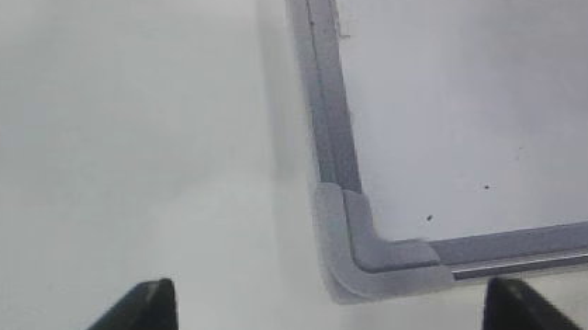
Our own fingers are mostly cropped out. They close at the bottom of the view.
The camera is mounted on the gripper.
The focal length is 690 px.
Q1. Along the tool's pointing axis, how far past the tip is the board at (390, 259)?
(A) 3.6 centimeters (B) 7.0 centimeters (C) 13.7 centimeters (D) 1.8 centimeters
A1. C

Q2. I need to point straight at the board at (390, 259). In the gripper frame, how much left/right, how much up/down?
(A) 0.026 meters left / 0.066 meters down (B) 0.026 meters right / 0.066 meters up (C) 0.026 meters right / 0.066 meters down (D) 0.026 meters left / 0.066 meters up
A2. C

